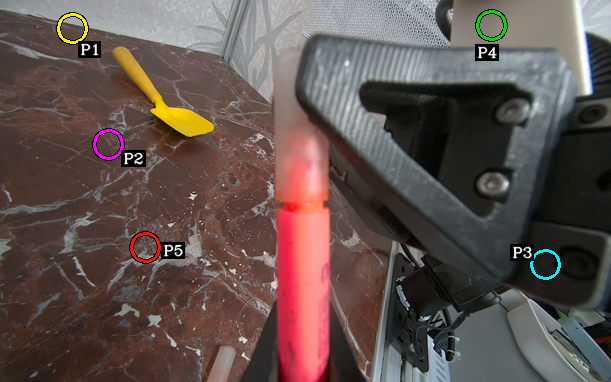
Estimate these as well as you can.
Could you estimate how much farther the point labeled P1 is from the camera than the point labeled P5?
Something like 153 mm.
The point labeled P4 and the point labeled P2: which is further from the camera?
My answer is the point labeled P2.
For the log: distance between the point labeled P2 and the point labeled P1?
Best guess: 279 mm.
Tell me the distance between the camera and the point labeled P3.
It's roughly 59 mm from the lens.
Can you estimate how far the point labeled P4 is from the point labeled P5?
About 300 mm, straight-line.
